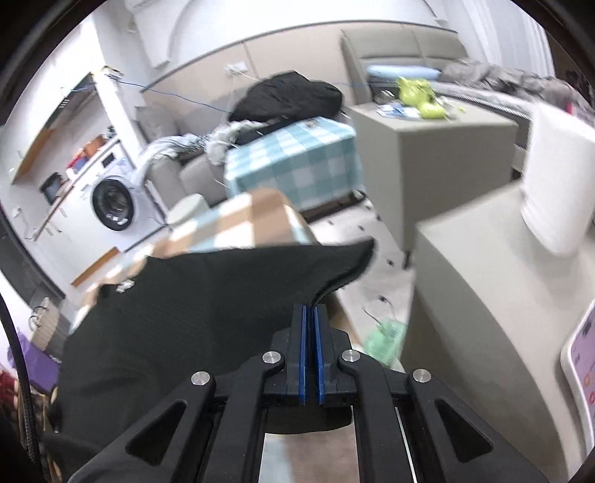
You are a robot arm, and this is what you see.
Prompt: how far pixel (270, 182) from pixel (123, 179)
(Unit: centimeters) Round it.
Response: 126 cm

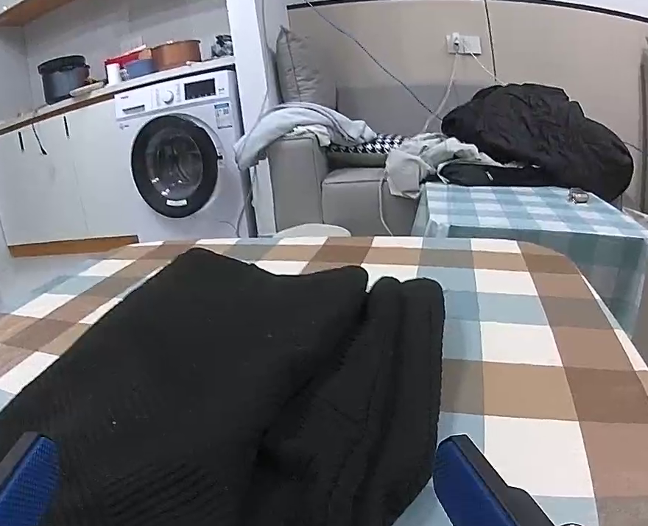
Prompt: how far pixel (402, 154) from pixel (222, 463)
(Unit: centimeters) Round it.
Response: 140 cm

